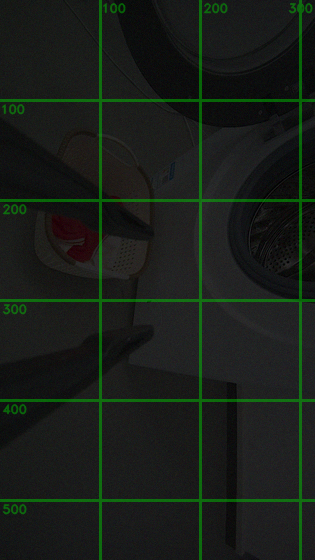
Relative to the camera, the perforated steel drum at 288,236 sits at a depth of 0.743 m.
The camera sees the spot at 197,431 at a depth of 0.766 m.
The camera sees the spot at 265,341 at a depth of 0.346 m.
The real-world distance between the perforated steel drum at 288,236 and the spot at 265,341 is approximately 0.542 m.
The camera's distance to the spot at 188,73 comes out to 0.427 m.
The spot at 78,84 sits 0.642 m from the camera.
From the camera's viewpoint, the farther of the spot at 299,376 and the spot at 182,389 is the spot at 182,389.
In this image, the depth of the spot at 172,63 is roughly 0.426 m.
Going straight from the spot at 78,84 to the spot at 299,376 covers 0.922 m.
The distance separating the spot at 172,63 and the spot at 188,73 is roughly 0.039 m.
